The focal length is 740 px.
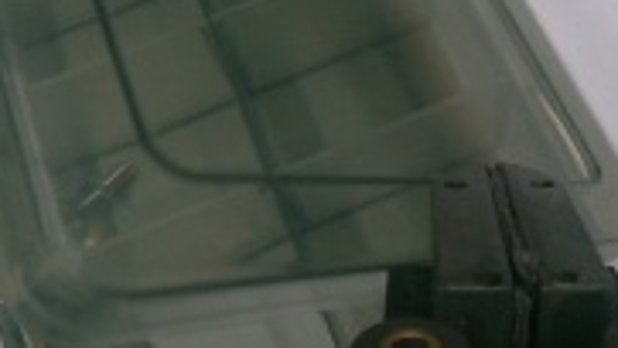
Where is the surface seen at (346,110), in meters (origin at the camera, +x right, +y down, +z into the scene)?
(0.012, -0.019, 0.229)

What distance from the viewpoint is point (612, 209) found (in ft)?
0.667

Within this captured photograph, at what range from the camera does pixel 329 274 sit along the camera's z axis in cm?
21.0

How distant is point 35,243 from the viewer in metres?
0.225

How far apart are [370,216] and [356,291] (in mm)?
22

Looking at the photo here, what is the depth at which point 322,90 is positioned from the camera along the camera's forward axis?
234mm

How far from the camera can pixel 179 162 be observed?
233 mm

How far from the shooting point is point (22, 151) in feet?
0.782

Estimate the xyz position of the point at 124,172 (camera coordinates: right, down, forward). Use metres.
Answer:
(-0.054, -0.001, 0.234)

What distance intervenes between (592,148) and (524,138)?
21 millimetres

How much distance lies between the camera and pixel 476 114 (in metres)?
0.221

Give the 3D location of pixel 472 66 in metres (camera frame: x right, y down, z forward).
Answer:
(0.051, -0.034, 0.227)

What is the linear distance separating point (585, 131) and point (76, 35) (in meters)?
0.164

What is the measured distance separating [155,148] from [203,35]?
0.133 ft

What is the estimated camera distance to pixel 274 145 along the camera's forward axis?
0.230m

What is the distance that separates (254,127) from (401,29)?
56mm

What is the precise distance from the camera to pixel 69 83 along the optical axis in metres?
0.248

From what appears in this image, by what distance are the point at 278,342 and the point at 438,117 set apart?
0.264ft
